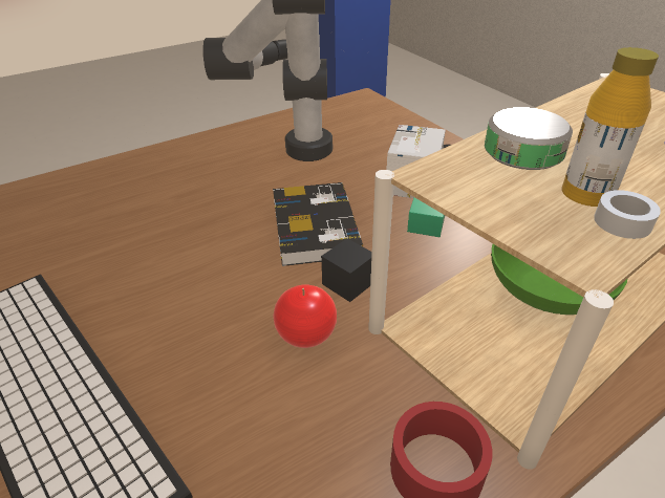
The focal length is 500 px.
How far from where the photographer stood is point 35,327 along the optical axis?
65.2 centimetres

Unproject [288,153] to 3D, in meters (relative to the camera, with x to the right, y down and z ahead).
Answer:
(-0.088, -0.195, 1.021)

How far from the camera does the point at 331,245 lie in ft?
2.493

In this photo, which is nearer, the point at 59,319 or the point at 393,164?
the point at 59,319

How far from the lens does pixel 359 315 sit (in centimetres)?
68.2

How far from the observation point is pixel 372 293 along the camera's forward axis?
611mm

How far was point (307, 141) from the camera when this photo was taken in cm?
100.3

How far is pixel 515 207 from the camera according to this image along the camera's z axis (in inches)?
18.31

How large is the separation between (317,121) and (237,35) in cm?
21.2

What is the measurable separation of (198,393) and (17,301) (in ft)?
1.009

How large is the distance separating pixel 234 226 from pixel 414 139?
0.353 metres

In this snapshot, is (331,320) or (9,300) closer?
(331,320)

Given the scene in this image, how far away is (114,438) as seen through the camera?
531 mm

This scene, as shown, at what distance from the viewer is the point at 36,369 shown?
59.9 cm

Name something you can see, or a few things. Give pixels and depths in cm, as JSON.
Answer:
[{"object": "block", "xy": [347, 269], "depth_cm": 67.2}, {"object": "bottle", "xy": [610, 128], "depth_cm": 41.7}]

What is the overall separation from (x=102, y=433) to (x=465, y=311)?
0.459 m

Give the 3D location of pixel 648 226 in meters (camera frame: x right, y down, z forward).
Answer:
(0.267, -0.019, 0.419)
